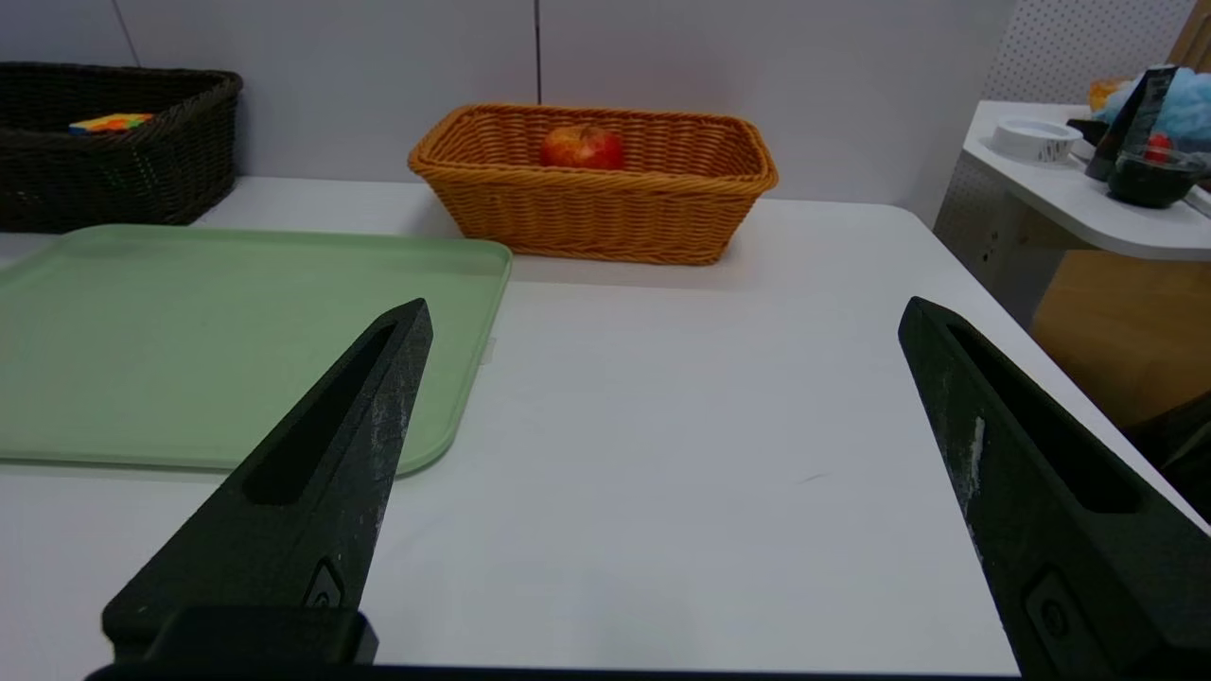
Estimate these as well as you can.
Between the green tray and the apple at pixel [578, 145], the one more in the foreground is the green tray.
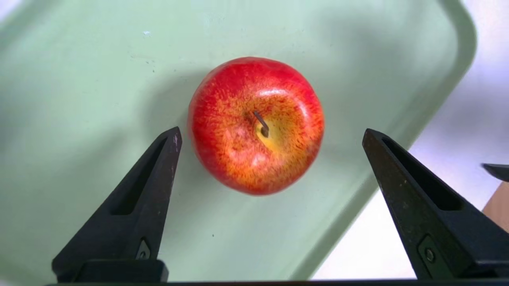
Between the red apple and the tray, the one more in the foreground is the red apple.
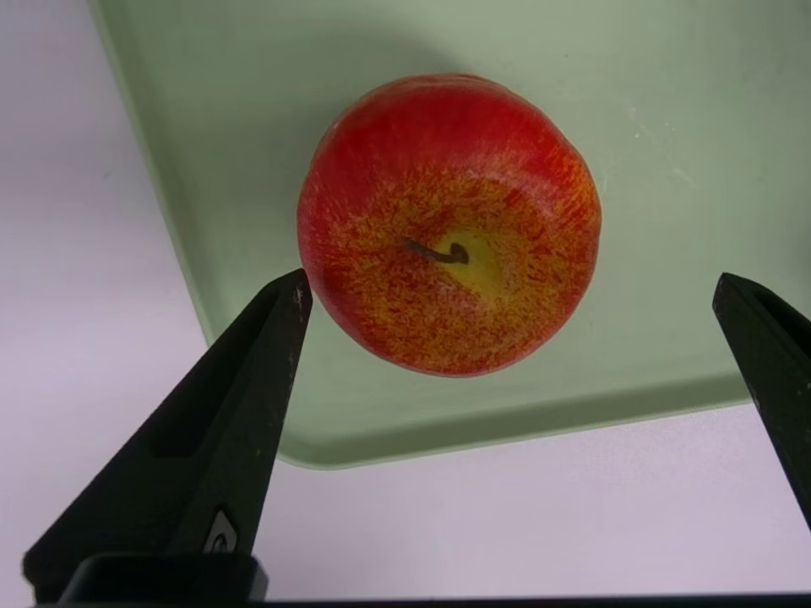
Between the apple and the green tray, the one more in the foreground is the apple.
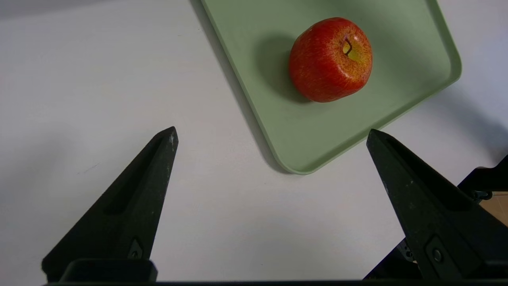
Between the green tray and the apple, the one more in the foreground is the apple.
